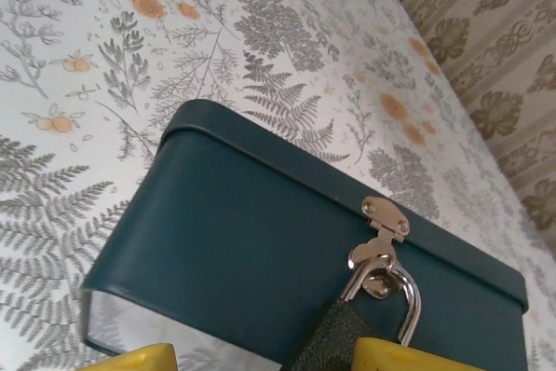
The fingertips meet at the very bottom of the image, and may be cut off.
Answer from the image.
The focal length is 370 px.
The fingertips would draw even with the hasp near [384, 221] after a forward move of 5.4 cm.
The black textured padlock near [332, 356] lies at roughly 9.7 cm from the camera.
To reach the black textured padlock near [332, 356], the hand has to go right.
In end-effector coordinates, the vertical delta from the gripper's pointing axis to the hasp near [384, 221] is 1.4 cm up.
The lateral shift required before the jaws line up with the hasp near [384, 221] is 4.6 cm right.
